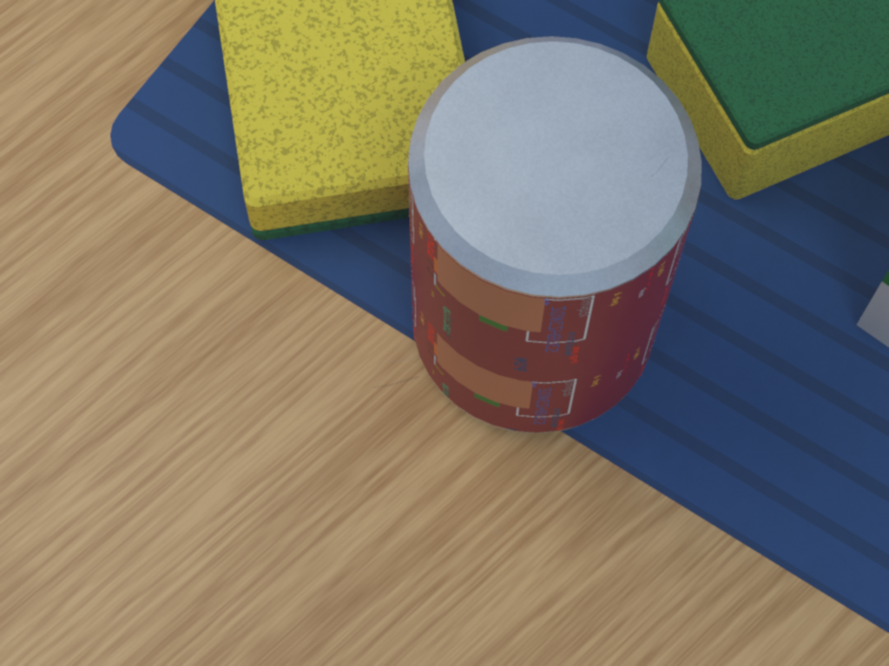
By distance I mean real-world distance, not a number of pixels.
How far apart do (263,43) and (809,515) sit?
221 mm

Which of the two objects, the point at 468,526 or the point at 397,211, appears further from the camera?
the point at 397,211

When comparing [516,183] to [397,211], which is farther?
[397,211]

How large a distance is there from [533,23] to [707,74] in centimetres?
7.6

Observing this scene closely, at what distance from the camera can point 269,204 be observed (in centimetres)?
52.3

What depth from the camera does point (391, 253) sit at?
21.43 inches

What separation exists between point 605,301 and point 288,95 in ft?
0.50

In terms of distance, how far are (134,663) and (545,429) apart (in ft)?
0.45

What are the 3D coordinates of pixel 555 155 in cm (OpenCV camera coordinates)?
(2.8, -4.4, 43.4)

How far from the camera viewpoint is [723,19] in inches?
20.92

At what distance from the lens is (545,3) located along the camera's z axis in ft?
1.90

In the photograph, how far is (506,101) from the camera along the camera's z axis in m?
0.44

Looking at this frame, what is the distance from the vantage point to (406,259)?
1.783 ft

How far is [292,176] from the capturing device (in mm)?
525

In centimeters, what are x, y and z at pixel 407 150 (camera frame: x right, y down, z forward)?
(-1.1, -5.6, 52.8)

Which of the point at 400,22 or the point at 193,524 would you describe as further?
the point at 400,22

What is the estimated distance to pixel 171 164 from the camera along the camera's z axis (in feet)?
1.82
